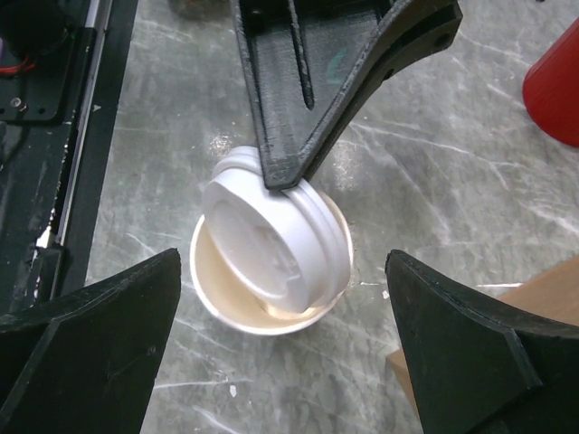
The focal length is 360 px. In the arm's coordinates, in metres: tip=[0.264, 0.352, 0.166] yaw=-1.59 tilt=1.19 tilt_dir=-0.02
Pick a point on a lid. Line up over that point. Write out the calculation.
Lid: pixel (282, 243)
Where the gripper would land: (283, 259)
Gap right in the picture ≈ 0.000 m
Gap up in the picture ≈ 0.005 m
Picture right, in the arm's axes = (cos(yaw), sin(yaw)) = (cos(-1.59), sin(-1.59)) = (-0.019, -1.000)
Picture up, in the arm's axes = (-sin(yaw), cos(yaw)) = (1.000, -0.019)
Move = gap right · picture right + gap up · picture up = 0.000 · (-0.019, -1.000) + 0.005 · (1.000, -0.019) = (0.005, 0.000) m
Goal = tip + move = (0.264, 0.352) + (0.005, 0.000) = (0.269, 0.352) m
Distance to move = √(0.005² + 0.000²) = 0.005 m
Lined up before moving (within 0.02 m)? 0.005 < 0.02, so yes
